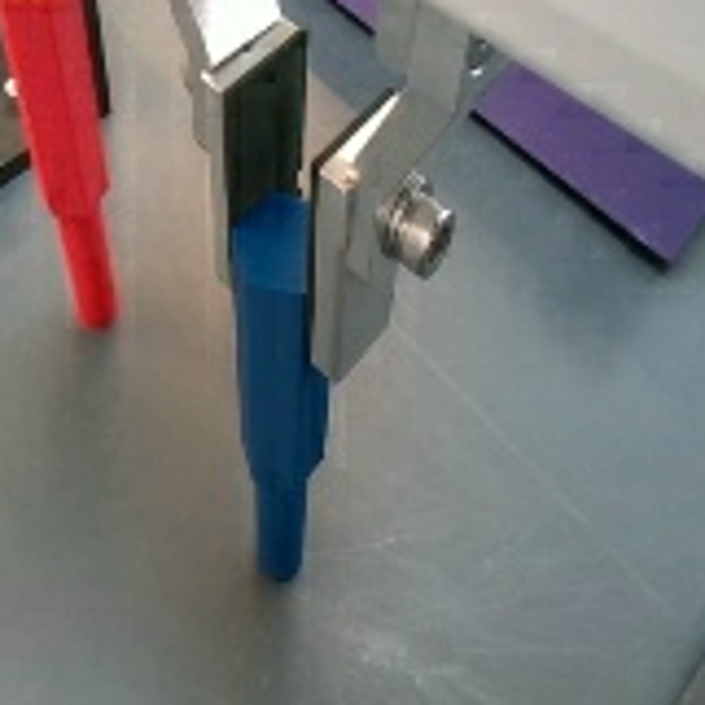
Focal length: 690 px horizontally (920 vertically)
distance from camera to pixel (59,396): 0.230 meters.
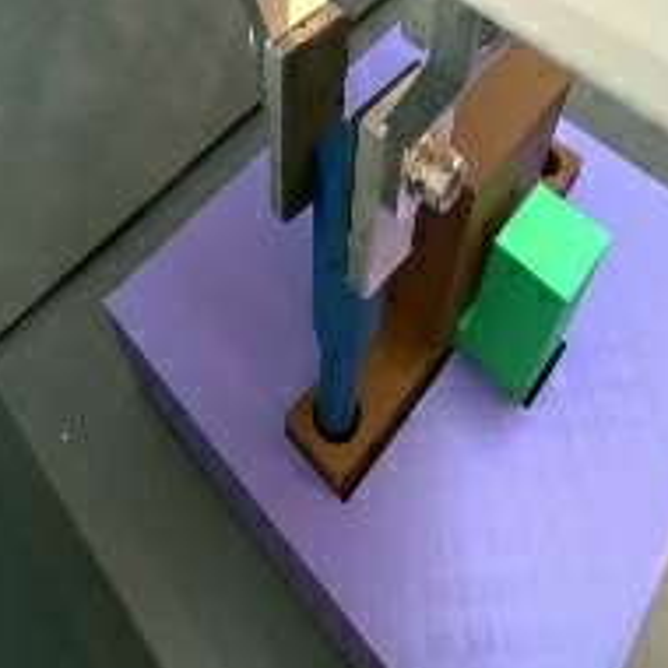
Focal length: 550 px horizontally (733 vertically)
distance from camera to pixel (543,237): 0.199 meters.
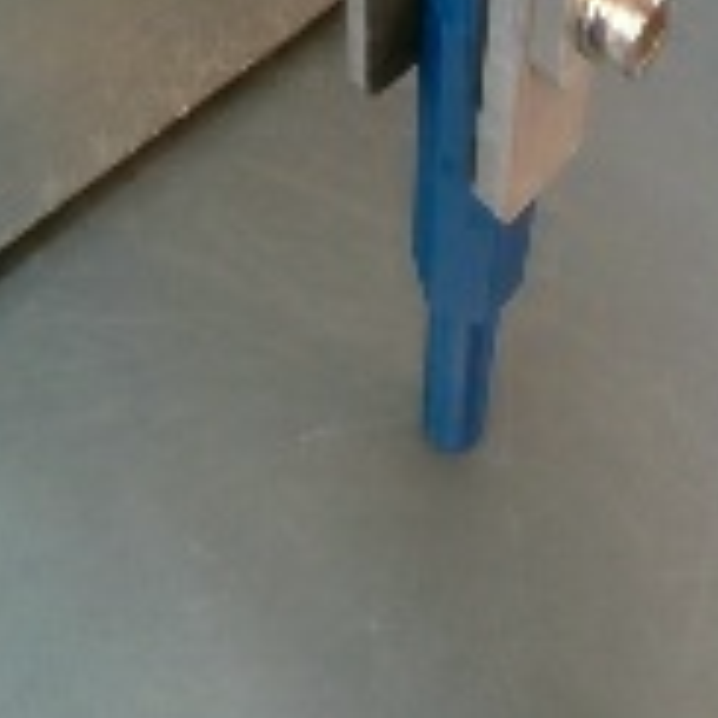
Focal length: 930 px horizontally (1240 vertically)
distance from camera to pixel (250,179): 0.263 meters.
